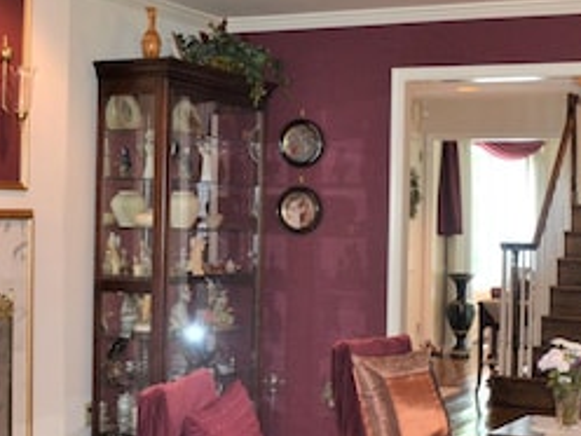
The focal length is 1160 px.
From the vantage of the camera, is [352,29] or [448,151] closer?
[352,29]

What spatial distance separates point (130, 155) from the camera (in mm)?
6027

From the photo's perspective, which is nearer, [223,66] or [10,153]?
[10,153]

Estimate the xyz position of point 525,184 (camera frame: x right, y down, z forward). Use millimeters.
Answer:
(2611, -377, 12986)

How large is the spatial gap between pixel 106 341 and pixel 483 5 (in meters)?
2.74

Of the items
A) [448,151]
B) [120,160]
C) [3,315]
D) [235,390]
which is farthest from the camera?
[448,151]

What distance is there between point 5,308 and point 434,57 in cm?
298

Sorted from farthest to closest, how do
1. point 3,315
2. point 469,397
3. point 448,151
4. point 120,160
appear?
point 448,151, point 469,397, point 120,160, point 3,315

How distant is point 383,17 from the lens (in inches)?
264

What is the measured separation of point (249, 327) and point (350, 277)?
0.66 metres

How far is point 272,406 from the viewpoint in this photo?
6.98 meters

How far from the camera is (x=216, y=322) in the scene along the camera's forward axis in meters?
6.52

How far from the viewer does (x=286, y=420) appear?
6946 millimetres

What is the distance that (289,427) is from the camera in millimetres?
6946

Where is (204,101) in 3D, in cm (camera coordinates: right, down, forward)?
(-47, -64, 636)

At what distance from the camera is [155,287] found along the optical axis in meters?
5.90

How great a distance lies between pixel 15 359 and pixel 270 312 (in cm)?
219

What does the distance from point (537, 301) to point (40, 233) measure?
4801mm

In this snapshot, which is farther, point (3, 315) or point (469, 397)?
point (469, 397)

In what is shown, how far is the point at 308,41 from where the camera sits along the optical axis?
6929 millimetres

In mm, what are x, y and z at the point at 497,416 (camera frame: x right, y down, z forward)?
(1368, 1310, 7705)

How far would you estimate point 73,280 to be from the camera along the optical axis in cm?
587

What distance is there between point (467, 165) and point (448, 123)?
2910mm
